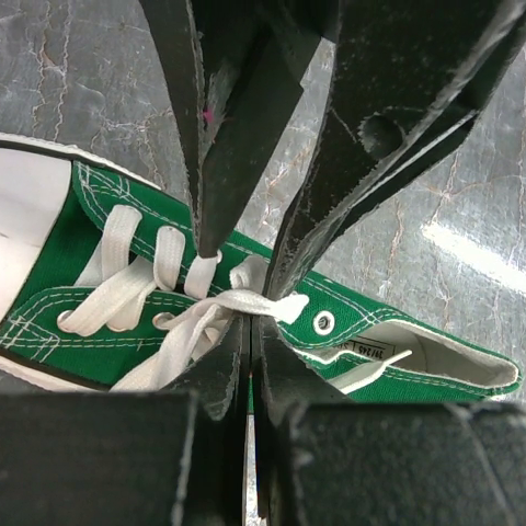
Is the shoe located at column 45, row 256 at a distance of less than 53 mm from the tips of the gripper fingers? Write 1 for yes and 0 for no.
0

